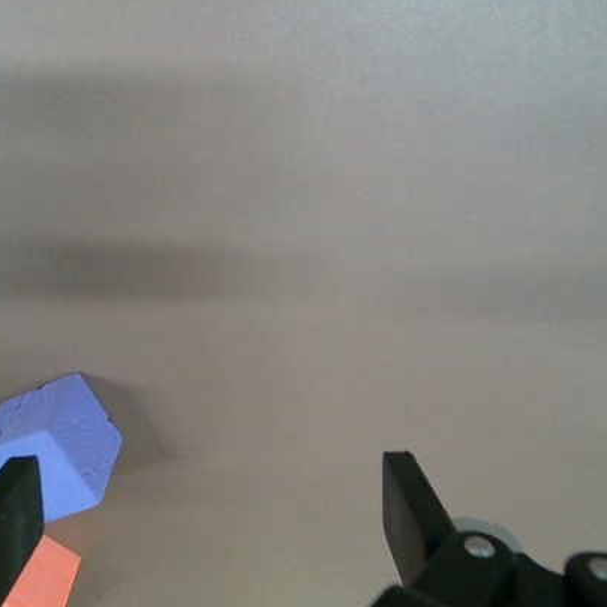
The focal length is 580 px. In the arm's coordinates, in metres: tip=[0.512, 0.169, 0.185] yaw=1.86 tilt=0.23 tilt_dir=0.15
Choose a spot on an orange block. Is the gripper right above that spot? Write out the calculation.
Orange block: pixel (39, 577)
Going straight down, the gripper lands at: (239, 245)
Gap right in the picture ≈ -0.140 m
Gap up in the picture ≈ -0.230 m
Picture right, in the arm's axes = (cos(yaw), sin(yaw)) = (cos(1.86), sin(1.86)) = (-0.285, 0.958)
Picture up, in the arm's axes = (-sin(yaw), cos(yaw)) = (-0.958, -0.285)
Move = gap right × picture right + gap up × picture up = -0.140 × (-0.285, 0.958) + (-0.230) × (-0.958, -0.285) = (0.260, -0.069) m
Goal = tip + move = (0.512, 0.169) + (0.260, -0.069) = (0.772, 0.100) m
Length of the move = √(0.260² + (-0.069)²) = 0.269 m
Lined up (within 0.02 m)? 0.269 ≥ 0.02, so no
